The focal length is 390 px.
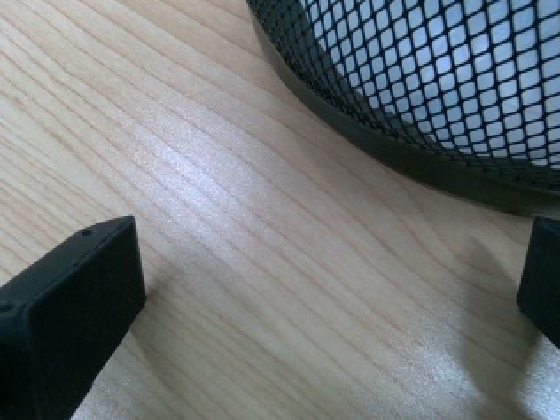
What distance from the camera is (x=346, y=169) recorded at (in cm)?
11.7

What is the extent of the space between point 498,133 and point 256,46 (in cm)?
9.1

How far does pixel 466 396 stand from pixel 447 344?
0.012 m

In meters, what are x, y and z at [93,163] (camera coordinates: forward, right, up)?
(0.120, -0.057, 0.014)

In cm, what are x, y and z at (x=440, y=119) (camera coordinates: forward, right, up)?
(8.3, 3.5, 2.0)

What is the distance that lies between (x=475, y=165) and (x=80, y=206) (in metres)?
0.109

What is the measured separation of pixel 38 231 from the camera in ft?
0.365

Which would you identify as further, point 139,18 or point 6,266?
point 139,18

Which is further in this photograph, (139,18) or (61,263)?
(139,18)

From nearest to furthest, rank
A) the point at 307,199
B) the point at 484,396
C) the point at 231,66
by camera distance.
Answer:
the point at 484,396 < the point at 307,199 < the point at 231,66

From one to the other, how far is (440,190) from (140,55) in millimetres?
111

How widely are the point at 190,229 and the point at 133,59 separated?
7.0cm

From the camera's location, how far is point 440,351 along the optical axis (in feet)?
0.310

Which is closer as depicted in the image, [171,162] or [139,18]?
[171,162]

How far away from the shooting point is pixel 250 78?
13.2cm

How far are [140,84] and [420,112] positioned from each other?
94 millimetres

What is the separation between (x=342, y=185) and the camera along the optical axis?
0.375 feet

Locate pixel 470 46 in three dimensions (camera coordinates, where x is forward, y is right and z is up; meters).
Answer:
(0.069, 0.035, 0.030)

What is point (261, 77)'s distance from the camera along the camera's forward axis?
0.132 metres

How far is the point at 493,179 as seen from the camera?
0.097 m

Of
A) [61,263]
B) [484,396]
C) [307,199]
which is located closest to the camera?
[61,263]

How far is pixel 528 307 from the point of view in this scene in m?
0.085

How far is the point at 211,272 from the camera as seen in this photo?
105mm
